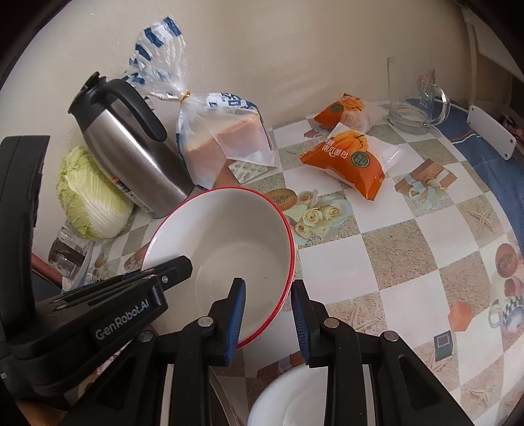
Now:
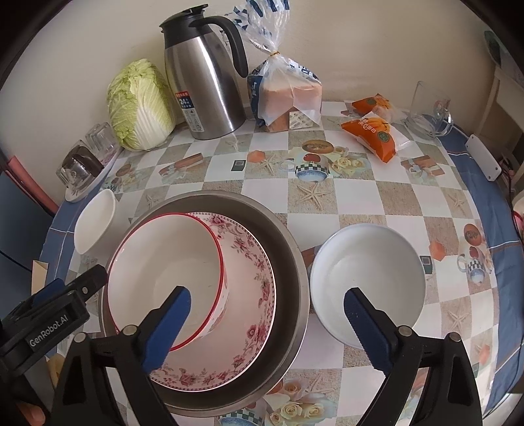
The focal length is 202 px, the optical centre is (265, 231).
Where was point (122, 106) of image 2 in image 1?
[70, 204]
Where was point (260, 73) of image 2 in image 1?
[177, 129]
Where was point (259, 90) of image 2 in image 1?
[182, 152]
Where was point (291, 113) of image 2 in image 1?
[231, 166]
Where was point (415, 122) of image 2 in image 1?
[401, 115]
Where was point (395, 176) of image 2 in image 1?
[390, 213]
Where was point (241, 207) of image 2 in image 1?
hidden
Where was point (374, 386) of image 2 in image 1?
out of view
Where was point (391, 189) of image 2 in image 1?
[387, 240]
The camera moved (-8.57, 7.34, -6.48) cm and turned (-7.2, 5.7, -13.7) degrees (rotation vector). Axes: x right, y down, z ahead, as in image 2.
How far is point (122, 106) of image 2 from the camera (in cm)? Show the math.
Match in image 1: (70, 204)
Lens distortion: too large to triangulate
Depth by eye ≈ 25.0 cm
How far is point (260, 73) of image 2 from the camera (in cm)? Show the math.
Match in image 1: (177, 129)
Lens distortion: too large to triangulate
Depth by eye ≈ 24.6 cm
